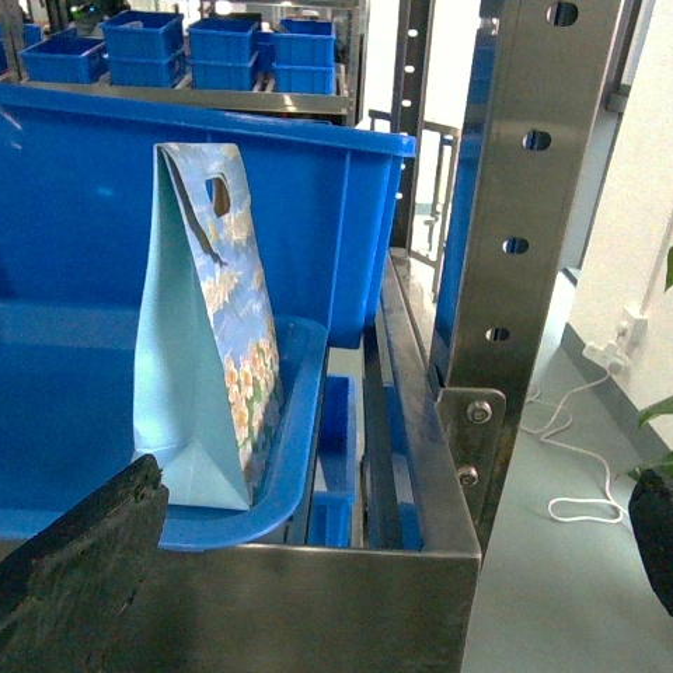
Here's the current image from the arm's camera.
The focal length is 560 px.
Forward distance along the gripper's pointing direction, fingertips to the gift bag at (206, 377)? I'd say 11.7 centimeters.
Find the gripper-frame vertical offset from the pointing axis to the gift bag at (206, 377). Move 5.6 centimeters down.
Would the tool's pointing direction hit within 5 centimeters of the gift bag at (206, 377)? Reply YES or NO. NO
